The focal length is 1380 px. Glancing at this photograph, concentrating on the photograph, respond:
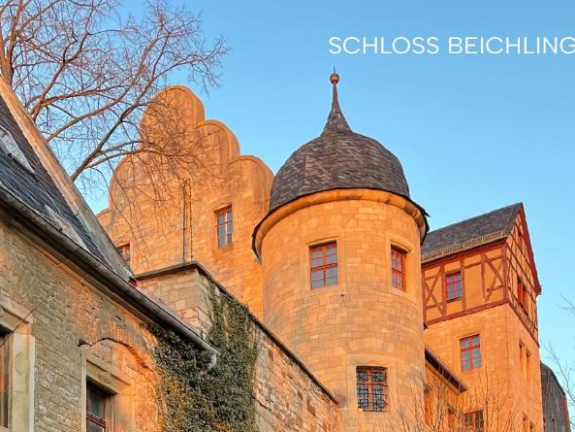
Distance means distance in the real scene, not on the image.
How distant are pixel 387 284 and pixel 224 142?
953cm

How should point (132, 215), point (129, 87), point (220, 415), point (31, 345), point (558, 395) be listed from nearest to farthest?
point (31, 345) → point (220, 415) → point (129, 87) → point (132, 215) → point (558, 395)

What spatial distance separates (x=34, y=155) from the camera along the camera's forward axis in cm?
1724

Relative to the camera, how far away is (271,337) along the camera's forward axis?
1942cm

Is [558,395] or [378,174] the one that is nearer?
[378,174]

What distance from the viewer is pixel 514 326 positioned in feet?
112

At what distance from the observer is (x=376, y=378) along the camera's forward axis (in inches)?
953

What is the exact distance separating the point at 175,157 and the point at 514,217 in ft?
47.1

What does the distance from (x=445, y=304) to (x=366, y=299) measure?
1104cm

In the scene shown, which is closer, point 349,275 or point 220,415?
point 220,415

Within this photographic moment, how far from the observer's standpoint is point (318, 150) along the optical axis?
26513mm

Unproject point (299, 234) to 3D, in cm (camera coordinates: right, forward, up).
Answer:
(22, 2553, -34)

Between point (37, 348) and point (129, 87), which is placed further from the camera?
point (129, 87)

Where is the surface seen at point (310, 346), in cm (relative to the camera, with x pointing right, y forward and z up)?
(41, 2447, -231)

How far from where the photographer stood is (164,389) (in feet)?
51.0

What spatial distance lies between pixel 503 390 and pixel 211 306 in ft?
50.8

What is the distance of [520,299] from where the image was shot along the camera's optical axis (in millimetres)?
35573

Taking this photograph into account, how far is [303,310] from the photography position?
24.9 metres

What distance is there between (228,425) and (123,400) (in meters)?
2.36

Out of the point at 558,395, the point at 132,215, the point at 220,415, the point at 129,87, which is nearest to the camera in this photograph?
the point at 220,415

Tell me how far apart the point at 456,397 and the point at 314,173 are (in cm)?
612

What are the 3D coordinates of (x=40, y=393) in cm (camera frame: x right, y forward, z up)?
(-232, 1288, -166)

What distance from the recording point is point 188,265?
698 inches
